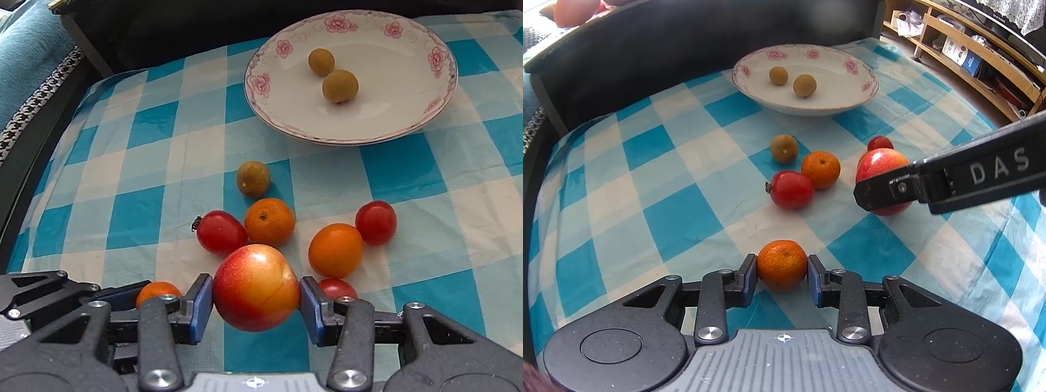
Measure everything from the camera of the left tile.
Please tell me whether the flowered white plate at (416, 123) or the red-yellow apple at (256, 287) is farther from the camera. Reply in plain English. Farther: the flowered white plate
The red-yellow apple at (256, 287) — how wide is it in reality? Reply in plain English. About 36 millimeters across.
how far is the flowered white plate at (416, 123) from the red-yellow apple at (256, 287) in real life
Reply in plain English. That's roughly 155 millimeters.
